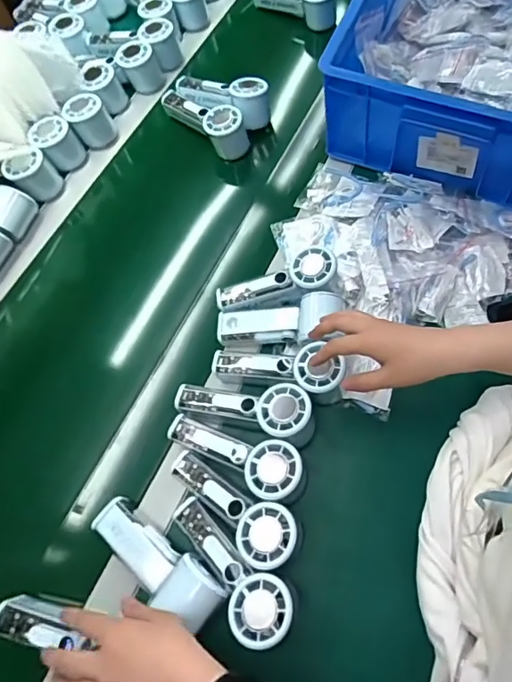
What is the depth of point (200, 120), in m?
0.757
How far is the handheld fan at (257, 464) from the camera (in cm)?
54.9
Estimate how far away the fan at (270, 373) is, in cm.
59.0
